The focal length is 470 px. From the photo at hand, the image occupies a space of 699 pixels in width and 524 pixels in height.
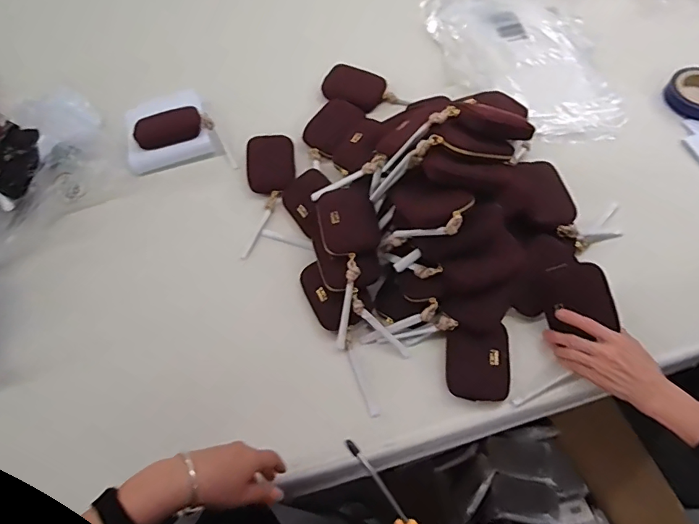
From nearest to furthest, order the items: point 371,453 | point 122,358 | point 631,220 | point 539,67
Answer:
point 371,453
point 122,358
point 631,220
point 539,67

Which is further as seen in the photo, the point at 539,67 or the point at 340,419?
the point at 539,67

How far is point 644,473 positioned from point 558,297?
1.702ft

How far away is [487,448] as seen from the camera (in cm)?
110.2

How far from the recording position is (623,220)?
77.7 centimetres

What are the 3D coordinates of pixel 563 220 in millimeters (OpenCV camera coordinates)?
(322, -63, 724)

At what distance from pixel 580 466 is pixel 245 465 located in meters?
0.880

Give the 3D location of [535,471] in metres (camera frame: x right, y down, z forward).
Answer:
(0.400, 0.453, 1.032)

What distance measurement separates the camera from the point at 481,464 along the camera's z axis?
1.065 metres

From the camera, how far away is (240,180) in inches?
31.90

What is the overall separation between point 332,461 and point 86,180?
1.990 feet

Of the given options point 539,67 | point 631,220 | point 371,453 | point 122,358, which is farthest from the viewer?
point 539,67

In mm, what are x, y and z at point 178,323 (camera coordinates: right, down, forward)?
(-274, 98, 729)

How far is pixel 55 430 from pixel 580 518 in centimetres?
102.8

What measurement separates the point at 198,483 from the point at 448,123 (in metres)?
0.515

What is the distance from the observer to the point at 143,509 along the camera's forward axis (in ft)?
1.407

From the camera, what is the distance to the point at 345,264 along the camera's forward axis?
2.150 ft

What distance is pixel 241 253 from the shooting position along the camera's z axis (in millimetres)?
747

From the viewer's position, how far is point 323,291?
2.263ft

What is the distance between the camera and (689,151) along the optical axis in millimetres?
847

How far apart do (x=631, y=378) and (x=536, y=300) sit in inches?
5.95

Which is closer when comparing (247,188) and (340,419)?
(340,419)

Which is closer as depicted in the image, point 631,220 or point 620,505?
point 631,220
